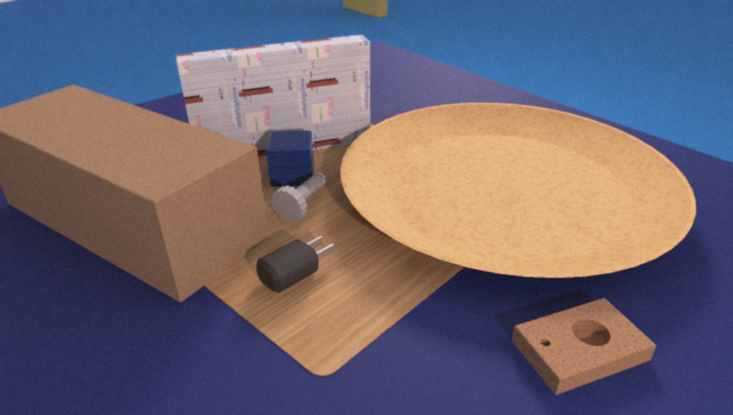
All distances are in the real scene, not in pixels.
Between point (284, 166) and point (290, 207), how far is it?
5.6 centimetres.
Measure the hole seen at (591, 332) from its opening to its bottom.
0.8 centimetres.
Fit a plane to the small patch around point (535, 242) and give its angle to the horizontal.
0 degrees.
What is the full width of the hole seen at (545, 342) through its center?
0.5 centimetres.
